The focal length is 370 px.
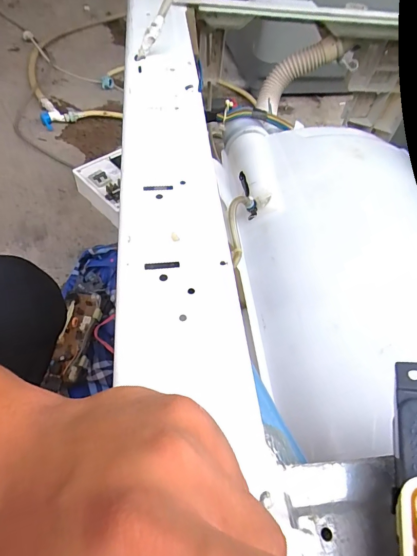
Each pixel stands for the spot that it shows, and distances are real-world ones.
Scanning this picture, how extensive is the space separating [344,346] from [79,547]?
0.259 meters

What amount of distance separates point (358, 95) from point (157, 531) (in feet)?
2.733

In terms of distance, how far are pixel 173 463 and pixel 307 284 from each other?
0.874 feet

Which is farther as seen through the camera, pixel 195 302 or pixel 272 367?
pixel 272 367

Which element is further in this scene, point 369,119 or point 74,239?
point 74,239

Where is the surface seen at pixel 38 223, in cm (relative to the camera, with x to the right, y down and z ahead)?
(-42.2, -13.5, 91.1)

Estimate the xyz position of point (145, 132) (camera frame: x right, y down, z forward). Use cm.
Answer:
(-5.3, -12.2, 30.7)

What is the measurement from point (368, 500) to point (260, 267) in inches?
9.97

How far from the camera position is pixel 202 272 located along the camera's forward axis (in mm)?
226

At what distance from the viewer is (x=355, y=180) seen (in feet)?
1.399

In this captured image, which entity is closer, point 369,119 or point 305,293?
point 305,293

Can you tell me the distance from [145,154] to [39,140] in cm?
100.7

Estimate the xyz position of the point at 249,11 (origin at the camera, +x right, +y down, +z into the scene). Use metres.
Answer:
(0.057, -0.369, 0.507)

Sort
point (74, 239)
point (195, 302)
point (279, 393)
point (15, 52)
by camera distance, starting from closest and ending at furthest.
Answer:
point (195, 302), point (279, 393), point (74, 239), point (15, 52)

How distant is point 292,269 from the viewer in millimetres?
367

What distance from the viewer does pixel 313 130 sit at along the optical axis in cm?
49.3

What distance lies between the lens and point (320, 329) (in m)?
0.320

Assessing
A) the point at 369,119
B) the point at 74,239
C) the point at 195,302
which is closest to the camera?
the point at 195,302

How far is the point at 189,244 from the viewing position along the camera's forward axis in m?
0.239

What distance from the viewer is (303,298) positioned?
343mm

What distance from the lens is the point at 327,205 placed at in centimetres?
40.4

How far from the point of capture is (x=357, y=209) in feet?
1.325

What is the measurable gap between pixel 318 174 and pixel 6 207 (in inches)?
32.51
